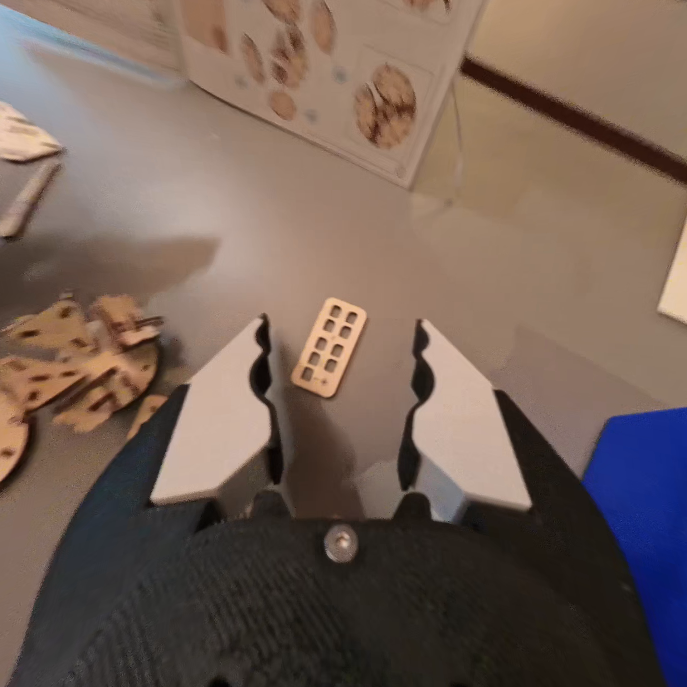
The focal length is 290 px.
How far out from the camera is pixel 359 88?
16.4cm

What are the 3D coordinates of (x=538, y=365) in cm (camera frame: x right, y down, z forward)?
(11.0, 1.2, 16.2)

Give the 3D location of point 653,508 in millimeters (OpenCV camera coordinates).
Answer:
(114, 61, 106)

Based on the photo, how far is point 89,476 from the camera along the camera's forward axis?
0.474ft

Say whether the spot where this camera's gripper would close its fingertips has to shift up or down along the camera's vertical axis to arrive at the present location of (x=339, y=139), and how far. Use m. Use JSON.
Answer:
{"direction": "up", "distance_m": 0.119}

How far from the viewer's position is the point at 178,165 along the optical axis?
0.19 m

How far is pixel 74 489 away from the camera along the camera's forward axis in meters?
0.14

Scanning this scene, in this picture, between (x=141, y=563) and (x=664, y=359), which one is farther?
(x=664, y=359)

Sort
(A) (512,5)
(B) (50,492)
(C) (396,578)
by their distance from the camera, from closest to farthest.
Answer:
(C) (396,578) < (B) (50,492) < (A) (512,5)

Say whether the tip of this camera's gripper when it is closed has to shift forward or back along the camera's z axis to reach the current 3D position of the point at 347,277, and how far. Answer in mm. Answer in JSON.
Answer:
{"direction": "forward", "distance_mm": 21}

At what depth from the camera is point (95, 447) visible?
0.486 ft

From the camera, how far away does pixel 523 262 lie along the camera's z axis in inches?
6.98

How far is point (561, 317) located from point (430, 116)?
0.14 metres

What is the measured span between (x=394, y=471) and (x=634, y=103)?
12.08 inches

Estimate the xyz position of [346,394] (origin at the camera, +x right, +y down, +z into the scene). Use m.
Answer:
(0.001, 0.028, 0.157)

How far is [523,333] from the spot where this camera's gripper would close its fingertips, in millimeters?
105

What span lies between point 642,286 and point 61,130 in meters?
0.39

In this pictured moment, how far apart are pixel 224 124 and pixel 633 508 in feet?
1.00

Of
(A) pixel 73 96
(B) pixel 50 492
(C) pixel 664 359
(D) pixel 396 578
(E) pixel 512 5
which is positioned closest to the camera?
(D) pixel 396 578

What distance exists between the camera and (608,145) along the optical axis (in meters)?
0.20

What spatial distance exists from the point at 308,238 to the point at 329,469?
135 mm

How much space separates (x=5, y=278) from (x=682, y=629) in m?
0.33

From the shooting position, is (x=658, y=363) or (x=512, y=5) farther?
(x=512, y=5)

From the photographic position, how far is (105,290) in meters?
0.17

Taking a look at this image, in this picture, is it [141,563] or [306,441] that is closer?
[141,563]

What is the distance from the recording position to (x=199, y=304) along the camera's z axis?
0.552 ft

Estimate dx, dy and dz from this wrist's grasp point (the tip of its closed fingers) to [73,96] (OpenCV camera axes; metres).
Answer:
(-0.192, -0.161, 0.052)
